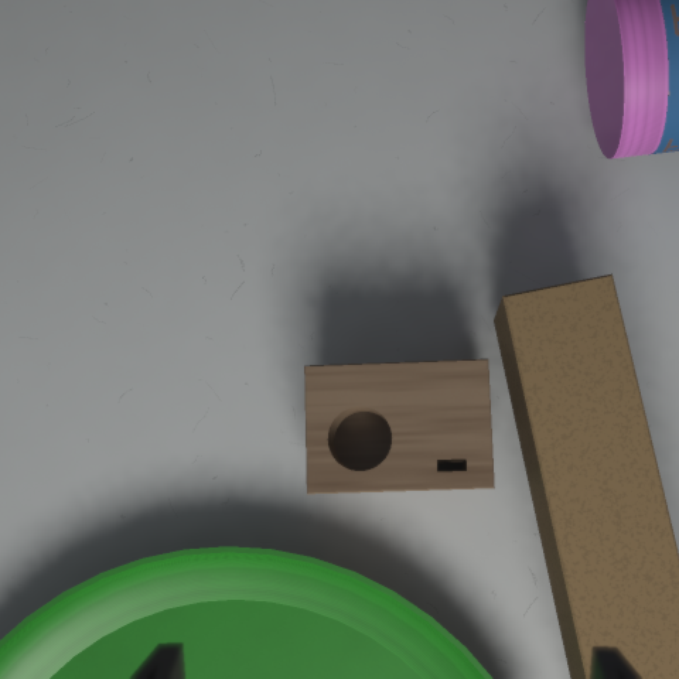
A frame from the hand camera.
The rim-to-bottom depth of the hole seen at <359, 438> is 2.2cm.
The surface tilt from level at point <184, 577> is 31°.
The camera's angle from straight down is 10°.
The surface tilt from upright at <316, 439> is 90°.
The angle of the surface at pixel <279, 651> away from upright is 90°.
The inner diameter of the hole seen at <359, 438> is 2.2cm.
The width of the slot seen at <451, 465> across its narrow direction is 0.4cm.
